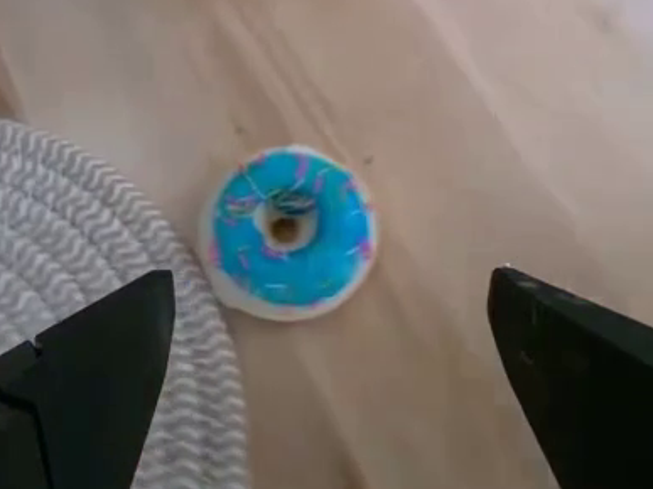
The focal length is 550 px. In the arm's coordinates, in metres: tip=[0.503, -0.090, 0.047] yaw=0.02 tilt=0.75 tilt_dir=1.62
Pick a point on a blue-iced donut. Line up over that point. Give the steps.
Blue-iced donut: at (291, 230)
Going straight down, the gripper lands at: (332, 329)
Offset right in the image ≈ -0.011 m
Offset up in the image ≈ 0.023 m
Image right, in the arm's axes = (cos(yaw), sin(yaw)) = (cos(0.02), sin(0.02)) = (1.000, 0.020)
Image up, in the arm's axes = (-sin(yaw), cos(yaw)) = (-0.020, 1.000)
Move = offset right * image right + offset up * image up = -0.011 * (1.000, 0.020) + 0.023 * (-0.020, 1.000) = (-0.011, 0.023) m
Target = tip + move = (0.503, -0.090) + (-0.011, 0.023) = (0.492, -0.067) m
Distance to move = sqrt((-0.011)^2 + 0.023^2) = 0.025 m
Lined up to begin with (within 0.02 m)? 0.025 >= 0.02, so no
